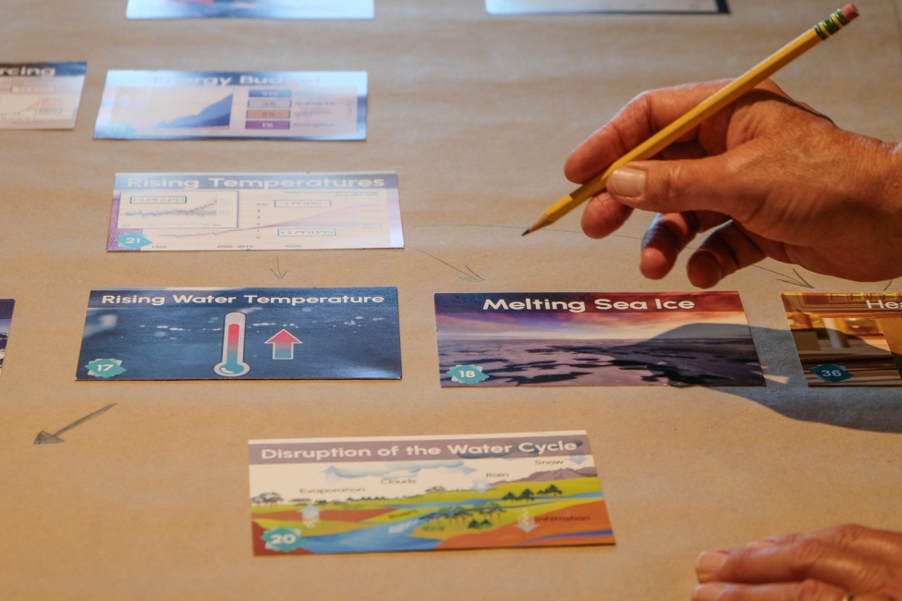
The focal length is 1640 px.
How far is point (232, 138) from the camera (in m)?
0.81
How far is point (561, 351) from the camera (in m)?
0.72
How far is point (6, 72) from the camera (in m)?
0.84
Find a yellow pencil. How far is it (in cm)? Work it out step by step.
Position in the image: (701, 113)
Endpoints: (524, 233), (855, 8)
Apparent size = sqrt((855 - 524)**2 + (233 - 8)**2) = 400 px
Real size ~ 17.0 cm
Distance = focal length * real size / apparent size = 1640 * 17.0 / 400 = 69.7 cm
